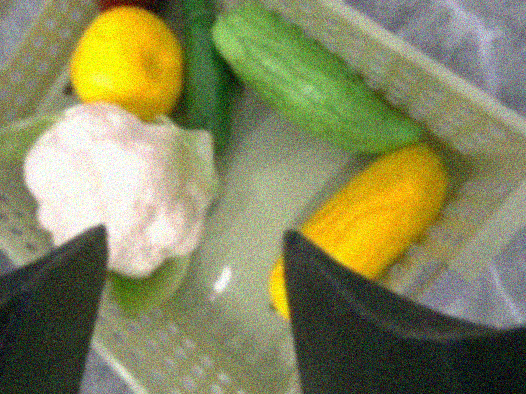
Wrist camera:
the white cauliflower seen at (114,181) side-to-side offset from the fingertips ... left by 4.0 cm
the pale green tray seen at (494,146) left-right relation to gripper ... right
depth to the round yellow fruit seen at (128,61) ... 24.5 cm
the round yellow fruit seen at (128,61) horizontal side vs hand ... left
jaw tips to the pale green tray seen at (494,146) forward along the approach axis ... 6.0 cm
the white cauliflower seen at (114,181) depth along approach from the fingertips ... 5.2 cm
